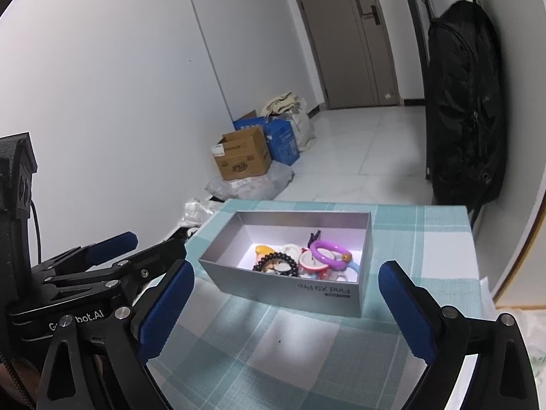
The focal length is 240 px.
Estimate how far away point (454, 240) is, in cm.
23.6
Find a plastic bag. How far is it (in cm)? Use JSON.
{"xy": [265, 187], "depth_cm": 118.5}
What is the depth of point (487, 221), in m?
0.427
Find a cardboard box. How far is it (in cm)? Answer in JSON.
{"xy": [277, 131], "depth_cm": 137.4}
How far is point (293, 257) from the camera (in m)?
0.284
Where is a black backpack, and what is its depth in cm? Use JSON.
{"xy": [466, 112], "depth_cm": 30.2}
